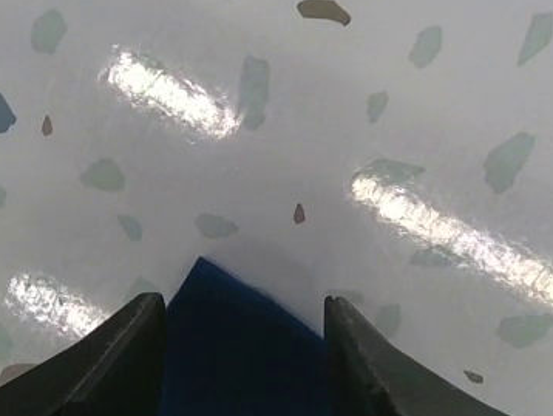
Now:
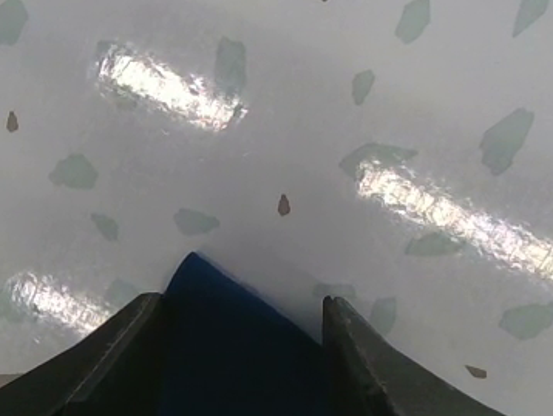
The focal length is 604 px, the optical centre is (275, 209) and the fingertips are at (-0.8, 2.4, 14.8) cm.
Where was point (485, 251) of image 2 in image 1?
[486, 263]
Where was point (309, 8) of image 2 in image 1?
[330, 31]
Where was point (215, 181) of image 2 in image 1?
[235, 189]
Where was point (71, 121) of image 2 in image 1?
[103, 127]
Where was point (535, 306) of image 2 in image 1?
[530, 317]
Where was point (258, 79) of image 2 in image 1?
[280, 95]
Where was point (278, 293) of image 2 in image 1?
[288, 297]
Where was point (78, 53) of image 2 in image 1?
[112, 64]
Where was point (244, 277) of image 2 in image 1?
[254, 280]
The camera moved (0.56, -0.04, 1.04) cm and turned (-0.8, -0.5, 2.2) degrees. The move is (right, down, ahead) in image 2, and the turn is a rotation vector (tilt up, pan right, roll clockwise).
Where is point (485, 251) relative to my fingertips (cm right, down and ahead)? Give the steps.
Same point in image 1: (486, 263)
Lens distortion: small
With the camera's turn undone = (486, 263) rotated by (0.8, 0.5, -2.2) degrees = (493, 246)
Parallax in x = 493 - 485 = 8 px, too small to triangulate
Estimated depth: about 15.0 cm
Right of the camera = (x - centre x) * depth / focal length = (485 - 275) * 15.0 / 604 = 5.2 cm
Down from the camera = (y - centre y) * depth / focal length = (251 - 209) * 15.0 / 604 = 1.0 cm
From the fingertips = (right, down, depth) - fingertips = (5.2, 1.0, 15.0) - (-0.8, 2.4, 14.8) = (6.0, -1.4, 0.2) cm
Between the fingers? no
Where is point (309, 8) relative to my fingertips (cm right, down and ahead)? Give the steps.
Same point in image 1: (330, 31)
Lens distortion: small
With the camera's turn undone = (330, 31) rotated by (0.8, 0.5, -2.2) degrees = (328, 20)
Parallax in x = 328 - 309 = 19 px
Pixels from centre = 328 - 275 = 53 px
Depth = (focal length * move right - pixels from centre * move ahead) / parallax = (604 * 0.56 - 53 * 1.04) / 19 = (338.24 - 55.12) / 19 = 283.12 / 19 = 14.9 cm
Right of the camera = (x - centre x) * depth / focal length = (309 - 275) * 14.9 / 604 = 0.8 cm
Down from the camera = (y - centre y) * depth / focal length = (8 - 209) * 14.9 / 604 = -5.0 cm
From the fingertips = (right, down, depth) - fingertips = (0.8, -5.0, 14.9) - (-0.8, 2.4, 14.8) = (1.6, -7.4, 0.1) cm
Between the fingers? no
